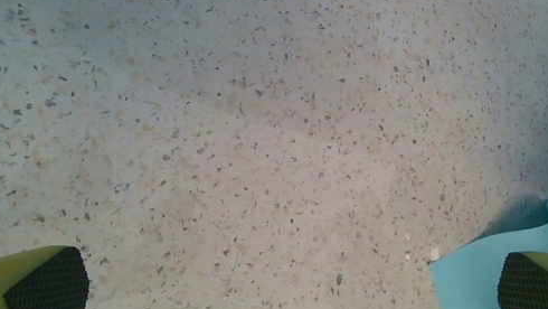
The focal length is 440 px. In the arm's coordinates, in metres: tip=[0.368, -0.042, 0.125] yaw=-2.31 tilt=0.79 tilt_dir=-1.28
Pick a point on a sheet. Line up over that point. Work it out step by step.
Sheet: pixel (488, 300)
Going straight down, the gripper lands at: (174, 225)
Gap right in the picture ≈ 0.196 m
Gap up in the picture ≈ -0.052 m
Picture right, in the arm's axes = (cos(yaw), sin(yaw)) = (cos(-2.31), sin(-2.31)) = (-0.674, -0.739)
Picture up, in the arm's axes = (-sin(yaw), cos(yaw)) = (0.739, -0.674)
Move = gap right × picture right + gap up × picture up = 0.196 × (-0.674, -0.739) + (-0.052) × (0.739, -0.674) = (-0.171, -0.110) m
Goal = tip + move = (0.368, -0.042) + (-0.171, -0.110) = (0.197, -0.152) m
Distance to move = √((-0.171)² + (-0.110)²) = 0.203 m
Lined up to begin with (within 0.02 m)? 0.203 ≥ 0.02, so no
